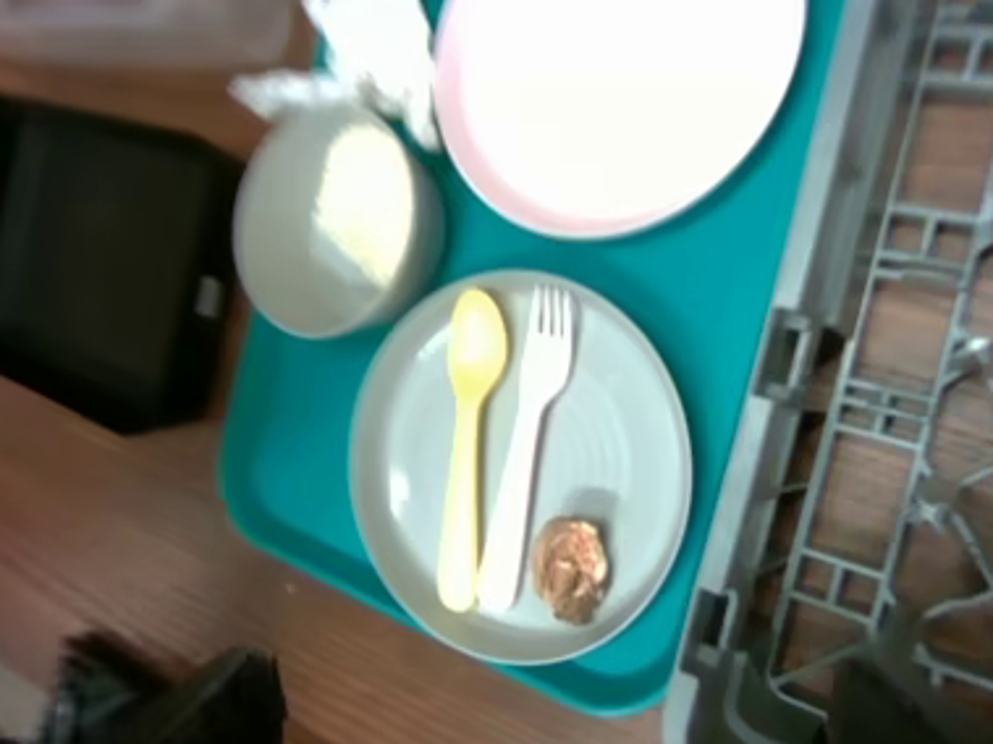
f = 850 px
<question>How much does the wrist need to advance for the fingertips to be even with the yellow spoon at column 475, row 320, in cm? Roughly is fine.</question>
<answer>about 33 cm</answer>
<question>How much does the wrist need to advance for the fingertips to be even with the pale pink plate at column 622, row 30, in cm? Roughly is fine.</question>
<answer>about 37 cm</answer>
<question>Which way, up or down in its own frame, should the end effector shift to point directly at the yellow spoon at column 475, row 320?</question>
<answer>down</answer>
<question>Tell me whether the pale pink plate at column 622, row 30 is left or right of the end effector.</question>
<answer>right</answer>
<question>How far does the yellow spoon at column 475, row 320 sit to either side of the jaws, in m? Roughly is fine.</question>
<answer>left by 0.04 m</answer>
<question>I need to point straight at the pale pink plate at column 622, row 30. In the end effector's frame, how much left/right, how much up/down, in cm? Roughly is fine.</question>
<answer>right by 3 cm / up by 6 cm</answer>
